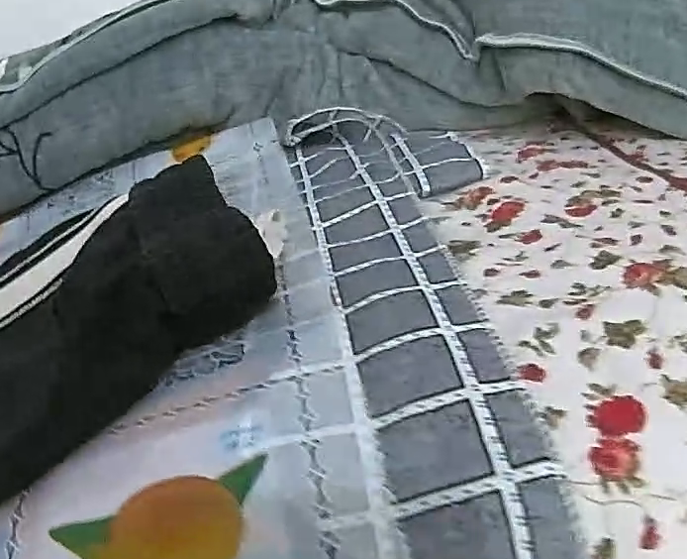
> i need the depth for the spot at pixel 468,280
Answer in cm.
29.0 cm
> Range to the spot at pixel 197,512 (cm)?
19.8 cm
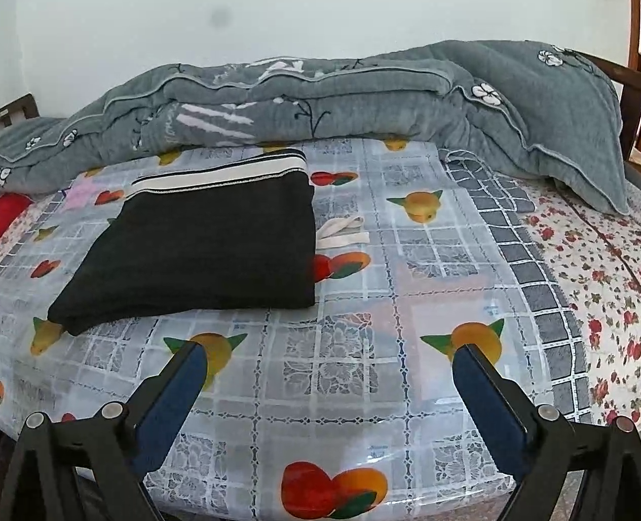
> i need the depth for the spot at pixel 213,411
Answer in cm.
23.9 cm
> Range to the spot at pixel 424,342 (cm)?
26.6 cm
